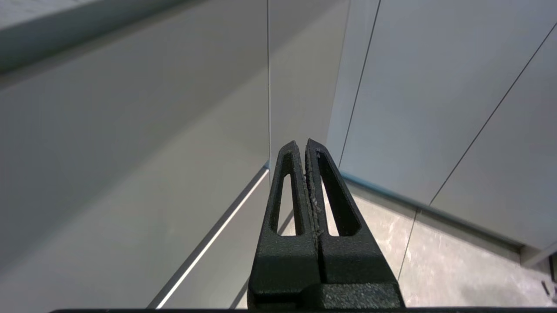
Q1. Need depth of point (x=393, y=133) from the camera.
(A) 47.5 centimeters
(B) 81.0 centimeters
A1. (B) 81.0 centimeters

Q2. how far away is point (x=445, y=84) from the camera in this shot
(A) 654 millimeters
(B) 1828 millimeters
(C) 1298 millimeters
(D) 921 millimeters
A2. (A) 654 millimeters

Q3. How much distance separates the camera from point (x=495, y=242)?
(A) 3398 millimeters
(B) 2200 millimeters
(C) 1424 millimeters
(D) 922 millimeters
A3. (D) 922 millimeters

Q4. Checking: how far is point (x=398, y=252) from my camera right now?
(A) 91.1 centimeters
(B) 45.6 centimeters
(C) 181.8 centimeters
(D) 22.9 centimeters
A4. (A) 91.1 centimeters

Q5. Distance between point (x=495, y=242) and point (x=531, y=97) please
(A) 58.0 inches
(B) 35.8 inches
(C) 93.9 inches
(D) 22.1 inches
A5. (D) 22.1 inches

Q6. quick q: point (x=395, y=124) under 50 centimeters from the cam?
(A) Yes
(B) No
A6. (B) No

